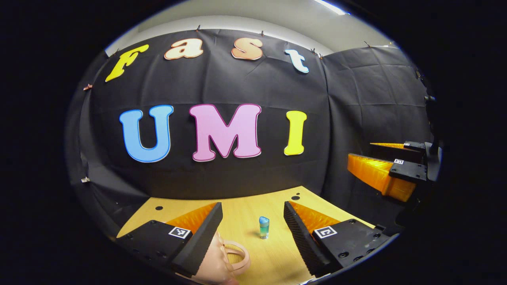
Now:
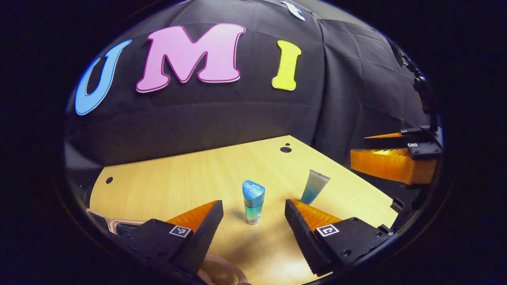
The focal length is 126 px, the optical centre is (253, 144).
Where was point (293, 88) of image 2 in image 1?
[301, 151]
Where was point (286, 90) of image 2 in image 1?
[295, 154]
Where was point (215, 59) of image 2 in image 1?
[243, 140]
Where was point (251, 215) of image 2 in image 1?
[262, 232]
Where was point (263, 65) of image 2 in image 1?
[277, 136]
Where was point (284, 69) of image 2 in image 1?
[293, 138]
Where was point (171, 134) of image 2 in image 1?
[214, 186]
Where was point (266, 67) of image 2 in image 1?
[279, 136]
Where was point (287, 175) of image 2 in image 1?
hidden
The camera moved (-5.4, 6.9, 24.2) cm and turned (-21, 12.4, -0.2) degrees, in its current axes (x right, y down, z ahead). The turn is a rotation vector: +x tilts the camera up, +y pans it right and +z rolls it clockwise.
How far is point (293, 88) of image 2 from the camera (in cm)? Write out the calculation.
Match in image 1: (301, 151)
Lens distortion: too large to triangulate
Estimated depth ≈ 51.7 cm
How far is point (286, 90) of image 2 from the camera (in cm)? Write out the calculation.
Match in image 1: (295, 154)
Lens distortion: too large to triangulate
Estimated depth ≈ 51.0 cm
